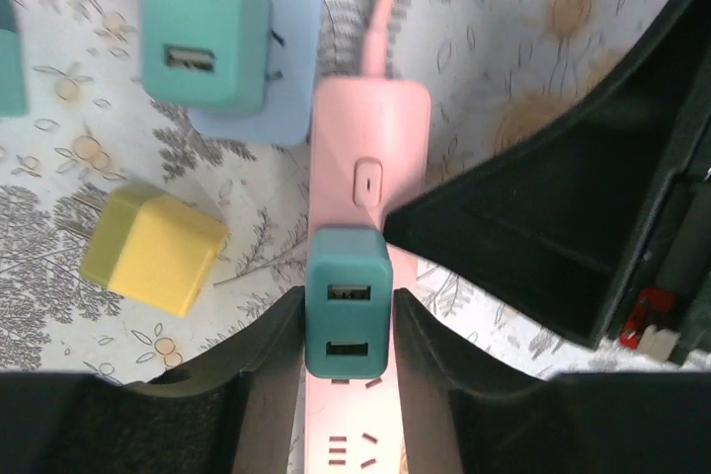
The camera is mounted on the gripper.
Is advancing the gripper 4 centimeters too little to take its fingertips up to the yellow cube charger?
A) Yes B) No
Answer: B
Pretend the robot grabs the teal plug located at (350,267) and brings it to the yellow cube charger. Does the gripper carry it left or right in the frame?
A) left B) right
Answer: A
